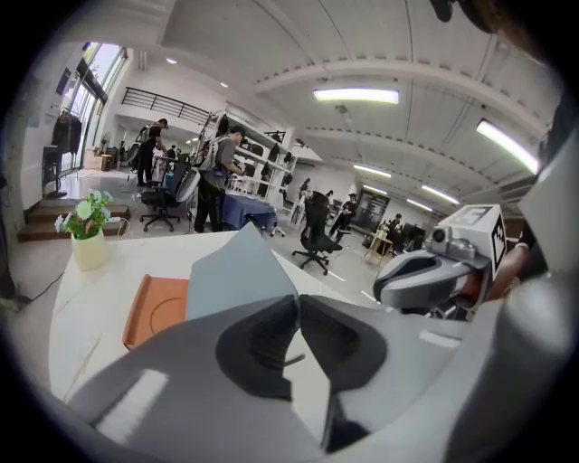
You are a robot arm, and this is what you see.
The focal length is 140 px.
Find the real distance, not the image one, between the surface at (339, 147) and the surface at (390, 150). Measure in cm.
Approximately 155.0 centimeters.
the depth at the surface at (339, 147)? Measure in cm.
It's 376.3 centimeters away.
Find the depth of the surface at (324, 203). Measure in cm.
Looks like 164.0 centimeters.
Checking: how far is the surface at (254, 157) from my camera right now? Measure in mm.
Close to 2335 millimeters.
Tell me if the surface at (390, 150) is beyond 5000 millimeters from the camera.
Nope
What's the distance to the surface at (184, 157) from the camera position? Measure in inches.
Around 62.2 inches.
